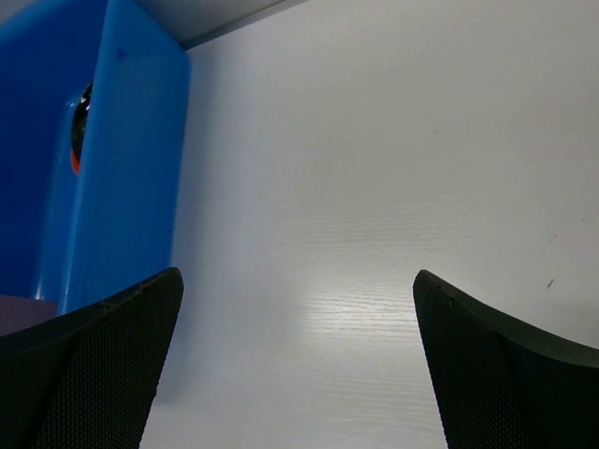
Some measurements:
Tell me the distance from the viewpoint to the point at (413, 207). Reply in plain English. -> Roughly 37 cm from the viewpoint.
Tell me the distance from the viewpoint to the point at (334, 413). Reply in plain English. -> Roughly 37 cm from the viewpoint.
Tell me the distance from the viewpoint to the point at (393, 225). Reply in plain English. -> Roughly 37 cm from the viewpoint.
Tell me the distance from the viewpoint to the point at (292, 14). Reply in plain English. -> Roughly 50 cm from the viewpoint.
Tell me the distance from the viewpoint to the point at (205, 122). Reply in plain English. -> Roughly 54 cm from the viewpoint.
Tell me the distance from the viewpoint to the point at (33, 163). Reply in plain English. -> Roughly 68 cm from the viewpoint.
